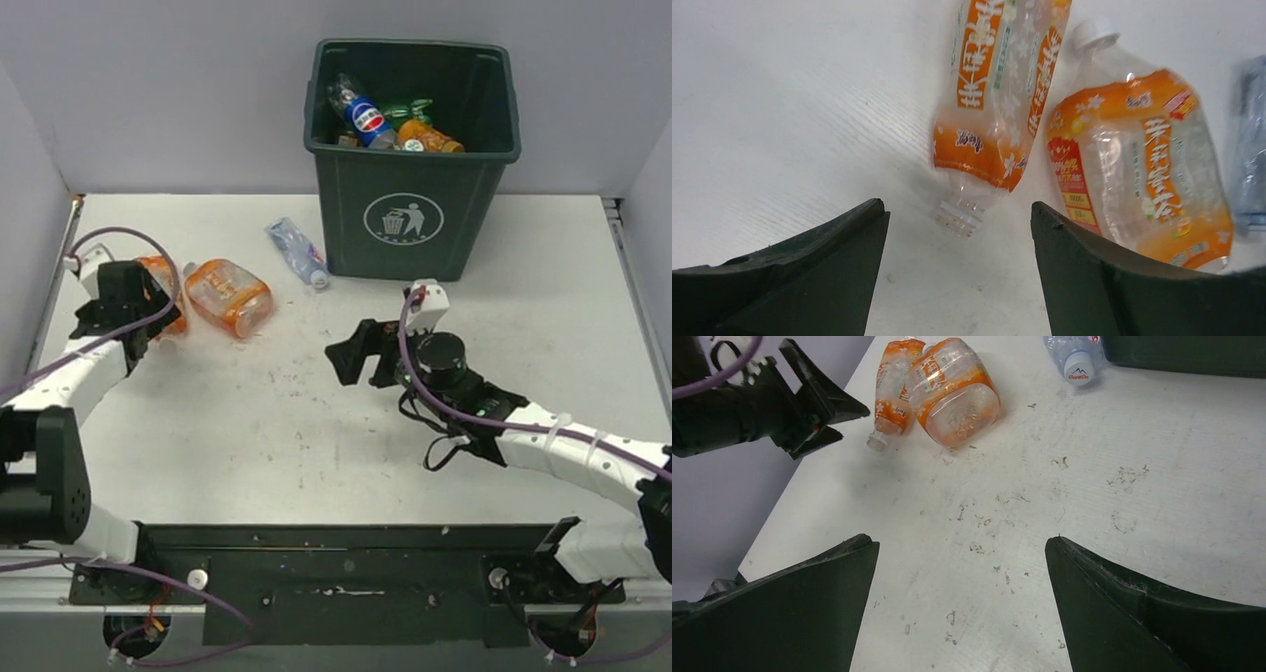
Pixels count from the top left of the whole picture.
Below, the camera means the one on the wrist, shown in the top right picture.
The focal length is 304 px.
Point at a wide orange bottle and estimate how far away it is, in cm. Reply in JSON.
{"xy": [1137, 182], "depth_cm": 19.8}
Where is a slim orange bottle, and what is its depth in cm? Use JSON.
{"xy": [997, 91], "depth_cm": 18.9}
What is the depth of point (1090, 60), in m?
0.232
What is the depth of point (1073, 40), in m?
0.232
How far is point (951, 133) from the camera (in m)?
0.201
